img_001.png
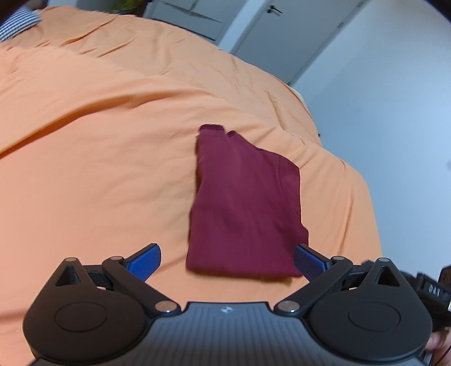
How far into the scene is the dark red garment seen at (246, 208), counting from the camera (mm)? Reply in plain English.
Estimated at 304 mm.

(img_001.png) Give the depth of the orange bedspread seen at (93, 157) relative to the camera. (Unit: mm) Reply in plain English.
About 241 mm from the camera.

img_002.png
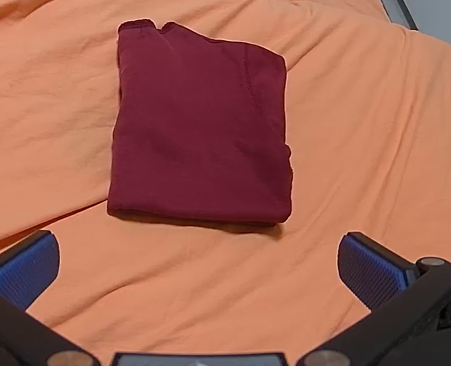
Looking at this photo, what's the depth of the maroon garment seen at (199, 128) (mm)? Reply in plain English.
Estimated at 491 mm.

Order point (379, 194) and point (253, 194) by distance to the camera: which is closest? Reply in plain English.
Point (253, 194), by the look of it.

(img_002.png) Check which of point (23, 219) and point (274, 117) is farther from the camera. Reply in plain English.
I think point (274, 117).

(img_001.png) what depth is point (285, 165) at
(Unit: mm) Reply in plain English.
Estimated at 387 mm.

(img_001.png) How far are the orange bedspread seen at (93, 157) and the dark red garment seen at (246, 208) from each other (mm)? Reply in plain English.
Just about 231 mm.

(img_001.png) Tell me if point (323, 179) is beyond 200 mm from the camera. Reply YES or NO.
YES

